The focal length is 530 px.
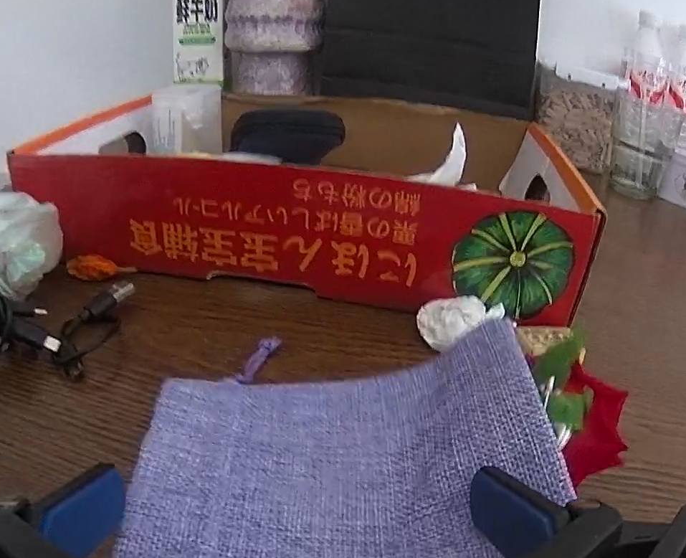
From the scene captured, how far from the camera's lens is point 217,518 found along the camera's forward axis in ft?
0.497

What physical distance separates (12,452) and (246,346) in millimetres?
114

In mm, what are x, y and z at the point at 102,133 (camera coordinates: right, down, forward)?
(-176, -114, 362)

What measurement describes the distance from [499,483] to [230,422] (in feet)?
0.351

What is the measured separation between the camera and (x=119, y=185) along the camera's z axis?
0.868 feet

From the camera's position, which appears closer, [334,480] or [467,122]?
[334,480]

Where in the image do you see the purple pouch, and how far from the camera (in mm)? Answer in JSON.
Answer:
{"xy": [335, 475], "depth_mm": 174}

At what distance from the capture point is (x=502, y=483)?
0.376ft

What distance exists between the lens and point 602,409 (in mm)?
161

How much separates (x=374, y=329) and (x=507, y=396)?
0.339 ft

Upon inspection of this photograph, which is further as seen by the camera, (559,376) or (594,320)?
(594,320)

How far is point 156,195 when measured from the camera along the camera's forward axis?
0.264m

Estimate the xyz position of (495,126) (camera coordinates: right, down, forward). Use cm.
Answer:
(13.1, -13.2, 43.3)

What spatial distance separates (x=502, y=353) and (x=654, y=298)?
0.217m

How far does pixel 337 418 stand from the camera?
19.8cm

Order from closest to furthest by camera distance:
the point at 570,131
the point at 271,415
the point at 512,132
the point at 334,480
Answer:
the point at 334,480 < the point at 271,415 < the point at 512,132 < the point at 570,131

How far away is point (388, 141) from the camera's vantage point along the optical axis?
459 millimetres

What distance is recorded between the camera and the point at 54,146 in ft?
1.011
